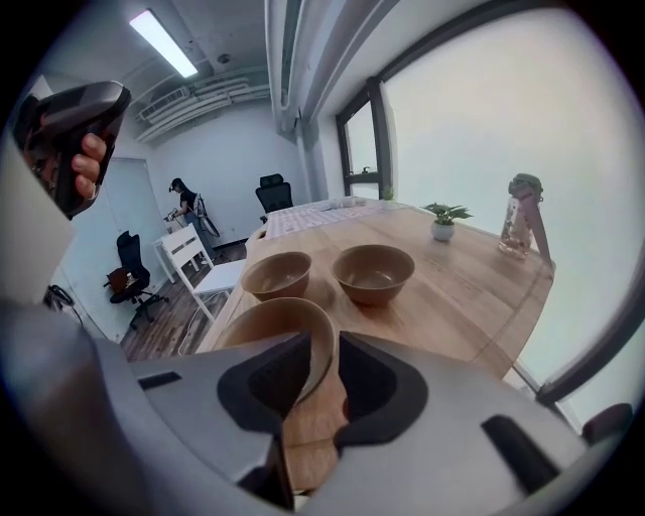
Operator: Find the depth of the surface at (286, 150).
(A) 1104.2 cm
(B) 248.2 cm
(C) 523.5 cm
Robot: B
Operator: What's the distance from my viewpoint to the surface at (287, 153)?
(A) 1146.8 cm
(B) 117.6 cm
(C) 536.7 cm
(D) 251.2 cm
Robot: D
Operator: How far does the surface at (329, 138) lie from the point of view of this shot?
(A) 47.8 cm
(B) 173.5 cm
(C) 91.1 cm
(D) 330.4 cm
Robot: B
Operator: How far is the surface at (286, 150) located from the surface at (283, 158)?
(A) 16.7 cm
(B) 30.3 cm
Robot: A
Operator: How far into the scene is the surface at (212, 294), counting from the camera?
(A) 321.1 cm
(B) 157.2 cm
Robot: B
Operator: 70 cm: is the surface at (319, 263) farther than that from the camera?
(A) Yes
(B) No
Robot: B
